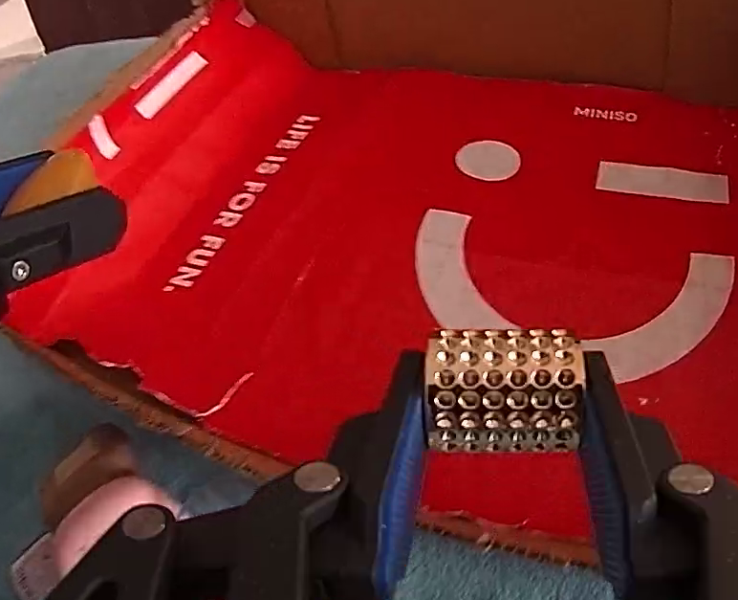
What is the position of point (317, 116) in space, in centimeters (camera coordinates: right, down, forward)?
(-3.4, -11.0, 34.6)

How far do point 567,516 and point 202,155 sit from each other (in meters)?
0.266

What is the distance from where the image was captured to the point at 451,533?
0.140 meters

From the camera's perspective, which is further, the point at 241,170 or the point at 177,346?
the point at 241,170

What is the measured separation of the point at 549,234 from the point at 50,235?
19.7cm

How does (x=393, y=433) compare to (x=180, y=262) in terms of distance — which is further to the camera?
(x=180, y=262)

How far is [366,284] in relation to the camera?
0.816 ft

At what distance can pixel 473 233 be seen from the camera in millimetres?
254

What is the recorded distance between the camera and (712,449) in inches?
6.55

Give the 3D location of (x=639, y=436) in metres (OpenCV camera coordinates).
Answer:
(0.042, 0.023, 0.085)

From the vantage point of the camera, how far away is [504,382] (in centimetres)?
10.4

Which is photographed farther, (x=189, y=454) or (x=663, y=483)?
(x=189, y=454)

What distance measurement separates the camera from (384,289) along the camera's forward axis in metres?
0.245

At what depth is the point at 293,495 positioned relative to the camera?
7.9 cm

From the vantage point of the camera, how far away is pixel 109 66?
0.492m

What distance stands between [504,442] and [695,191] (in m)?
0.201
